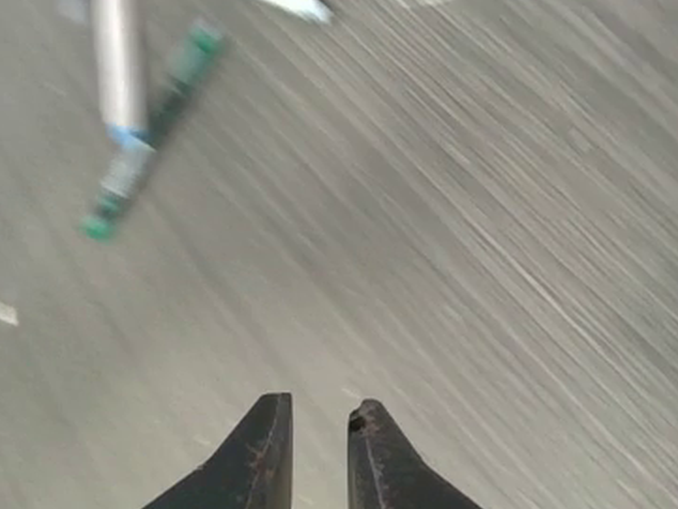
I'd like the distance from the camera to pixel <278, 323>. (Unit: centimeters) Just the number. 32.7
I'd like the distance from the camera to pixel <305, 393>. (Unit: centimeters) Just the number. 31.8
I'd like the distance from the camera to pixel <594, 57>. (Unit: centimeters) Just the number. 25.4
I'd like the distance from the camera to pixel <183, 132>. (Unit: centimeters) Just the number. 36.6
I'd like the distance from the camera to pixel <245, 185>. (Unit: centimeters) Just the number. 34.1
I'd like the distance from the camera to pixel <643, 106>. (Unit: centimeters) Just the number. 24.4
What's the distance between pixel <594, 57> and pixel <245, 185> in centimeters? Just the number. 14.9
